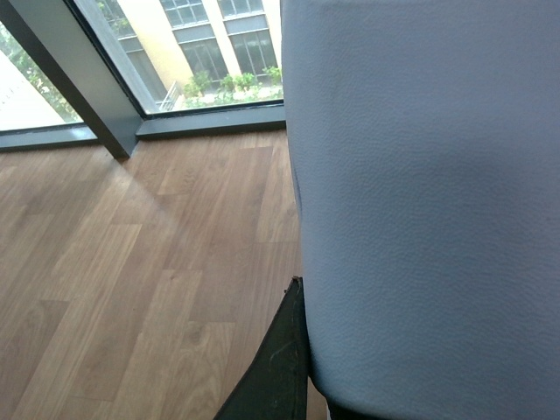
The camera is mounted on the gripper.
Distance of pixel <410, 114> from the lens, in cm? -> About 6.2 cm
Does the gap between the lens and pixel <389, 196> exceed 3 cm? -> Yes
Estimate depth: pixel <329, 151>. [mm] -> About 68 mm
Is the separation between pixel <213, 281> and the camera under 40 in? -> Yes
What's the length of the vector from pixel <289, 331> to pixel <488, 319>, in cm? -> About 3.7 cm
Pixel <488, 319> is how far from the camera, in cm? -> About 6.1 cm
